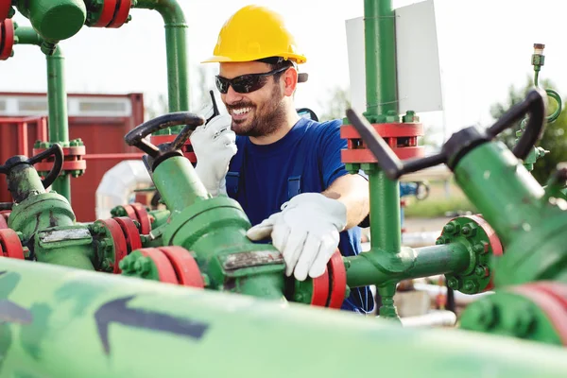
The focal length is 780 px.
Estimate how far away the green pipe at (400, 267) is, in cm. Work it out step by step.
Edges: (346, 272), (469, 254)
True span ≈ 36.2 cm
Span in pixels = √((469 - 346)² + (272 - 254)²) = 124 px
Distance from the camera = focal length × true span / span in pixels = 780 × 36.2 / 124 = 227.7 cm
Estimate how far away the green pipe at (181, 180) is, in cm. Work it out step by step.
Edges: (166, 159), (190, 205)
True span ≈ 13.1 cm
Span in pixels = √((190 - 166)² + (205 - 159)²) = 52 px
Distance from the camera = focal length × true span / span in pixels = 780 × 13.1 / 52 = 196.5 cm
